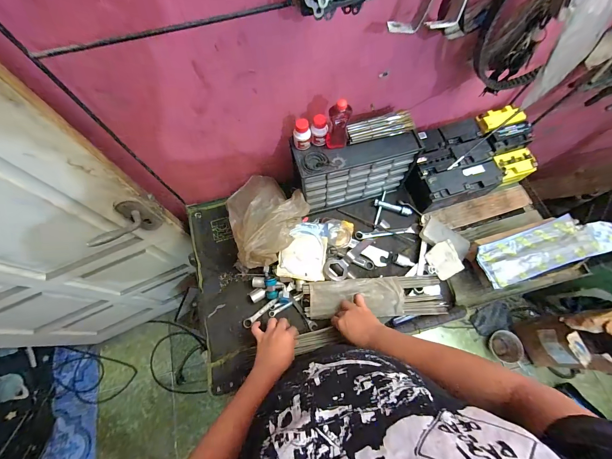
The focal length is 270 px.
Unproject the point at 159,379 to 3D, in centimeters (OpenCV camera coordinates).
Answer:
(-70.3, 72.1, 129.5)

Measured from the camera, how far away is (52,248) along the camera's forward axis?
0.69 meters

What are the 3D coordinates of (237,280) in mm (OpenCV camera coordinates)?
(-189, 140, 745)

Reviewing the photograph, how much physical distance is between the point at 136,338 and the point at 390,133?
1.48 metres

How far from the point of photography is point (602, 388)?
3.946ft

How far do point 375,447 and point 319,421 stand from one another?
63mm

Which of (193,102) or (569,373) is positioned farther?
(569,373)

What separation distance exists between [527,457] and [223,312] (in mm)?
628

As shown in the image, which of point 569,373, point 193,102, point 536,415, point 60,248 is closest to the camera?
point 536,415

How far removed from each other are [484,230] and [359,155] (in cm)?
44.3

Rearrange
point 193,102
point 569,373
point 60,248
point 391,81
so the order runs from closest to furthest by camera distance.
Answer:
point 193,102
point 391,81
point 60,248
point 569,373

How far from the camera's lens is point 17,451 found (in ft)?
3.66

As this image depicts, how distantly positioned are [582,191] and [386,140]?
4.679 feet

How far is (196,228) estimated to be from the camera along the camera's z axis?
783 mm

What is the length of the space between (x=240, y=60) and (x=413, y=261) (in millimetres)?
617

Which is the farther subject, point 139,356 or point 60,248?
point 139,356

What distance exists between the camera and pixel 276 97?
0.57 meters

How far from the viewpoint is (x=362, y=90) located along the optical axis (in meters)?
0.62

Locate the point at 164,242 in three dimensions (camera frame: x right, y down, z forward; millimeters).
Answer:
(-445, 40, 843)

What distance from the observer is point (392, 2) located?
0.46 meters

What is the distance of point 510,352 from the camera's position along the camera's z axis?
126.5 cm

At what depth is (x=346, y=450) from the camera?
245 millimetres

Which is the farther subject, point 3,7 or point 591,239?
point 591,239
